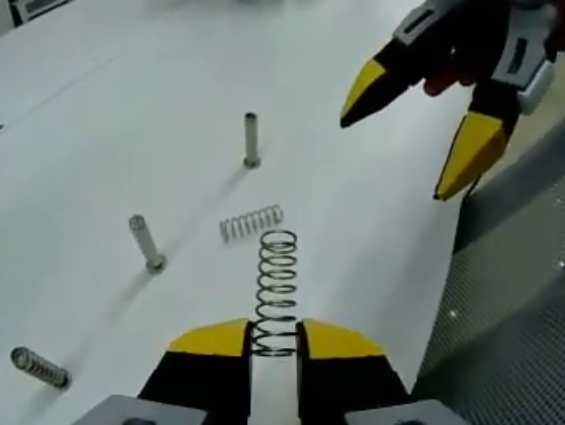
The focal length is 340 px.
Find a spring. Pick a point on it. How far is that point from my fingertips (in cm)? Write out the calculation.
Where the fingertips would meet: pixel (290, 325), depth ≈ 11.6 cm
Spring: pixel (251, 222), depth ≈ 28.6 cm
Forward = object depth - fingertip depth = 28.6 - 11.6 = 17.0 cm
Right of the fingertips ≈ -2.9 cm
Down from the fingertips ≈ -1.0 cm
Total distance = √(forward² + right² + down²) = √(17.0² + (-2.9)² + (-1.0)²) = 17.3 cm
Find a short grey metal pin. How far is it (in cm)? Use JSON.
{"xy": [155, 262], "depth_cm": 24.2}
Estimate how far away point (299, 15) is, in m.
0.691
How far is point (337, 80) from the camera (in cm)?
47.5
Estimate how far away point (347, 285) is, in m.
0.246
